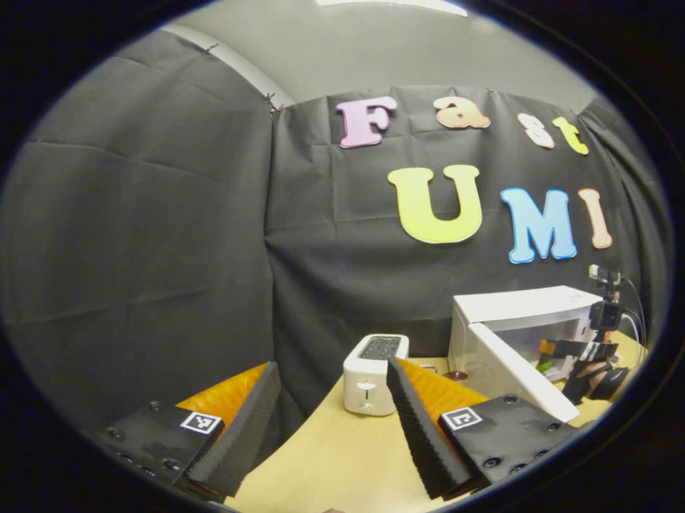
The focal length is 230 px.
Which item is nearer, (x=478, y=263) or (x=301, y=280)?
(x=478, y=263)

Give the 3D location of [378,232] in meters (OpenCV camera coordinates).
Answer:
(0.129, -0.097, 0.804)

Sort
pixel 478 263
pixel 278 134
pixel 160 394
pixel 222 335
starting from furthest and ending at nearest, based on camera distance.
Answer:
1. pixel 278 134
2. pixel 478 263
3. pixel 222 335
4. pixel 160 394

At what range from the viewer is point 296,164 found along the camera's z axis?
0.934 meters

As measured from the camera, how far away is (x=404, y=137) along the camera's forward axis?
0.839 metres

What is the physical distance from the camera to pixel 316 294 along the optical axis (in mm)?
842

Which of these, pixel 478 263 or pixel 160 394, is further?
pixel 478 263

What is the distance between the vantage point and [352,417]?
0.425 meters

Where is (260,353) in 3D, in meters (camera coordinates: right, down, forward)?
(-0.299, 0.407, 0.729)

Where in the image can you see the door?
(516, 375)

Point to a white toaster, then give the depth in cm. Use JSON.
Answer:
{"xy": [371, 375], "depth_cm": 40.8}

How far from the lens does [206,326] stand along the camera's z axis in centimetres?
55.8

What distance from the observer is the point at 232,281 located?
2.258ft

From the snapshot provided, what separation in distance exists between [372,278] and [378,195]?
0.350 meters

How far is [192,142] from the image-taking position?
55.9 cm

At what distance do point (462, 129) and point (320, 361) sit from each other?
4.336ft

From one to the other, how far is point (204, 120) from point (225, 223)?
19.00 inches

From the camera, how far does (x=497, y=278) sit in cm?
68.6

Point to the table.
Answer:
(336, 464)

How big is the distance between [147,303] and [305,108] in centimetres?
127.9
